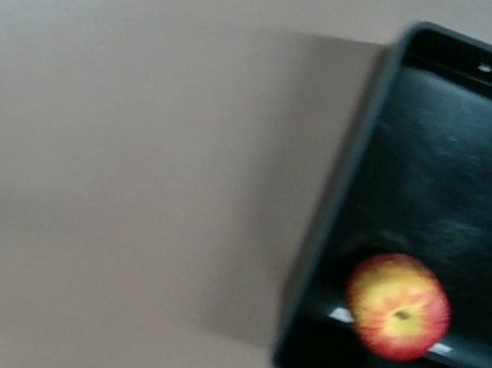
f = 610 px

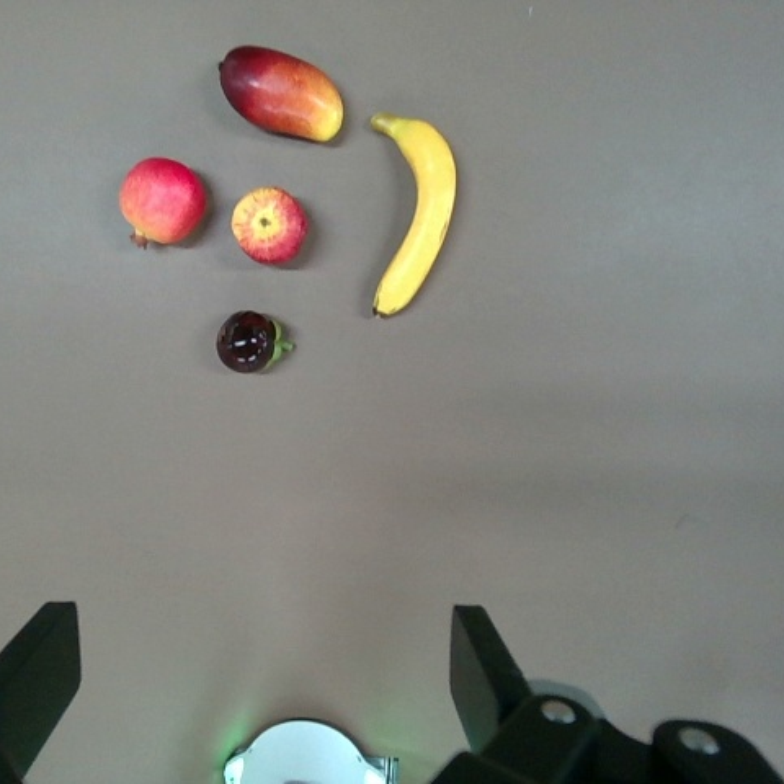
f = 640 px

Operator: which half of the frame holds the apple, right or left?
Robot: left
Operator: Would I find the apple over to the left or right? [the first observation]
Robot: right
